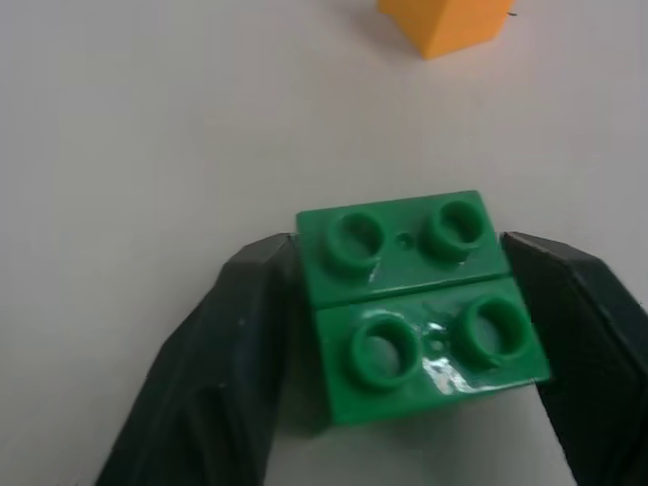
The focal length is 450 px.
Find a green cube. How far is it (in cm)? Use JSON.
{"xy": [422, 302], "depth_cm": 8.0}
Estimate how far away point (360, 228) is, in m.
0.09
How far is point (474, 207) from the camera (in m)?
0.09
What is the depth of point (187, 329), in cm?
6.6
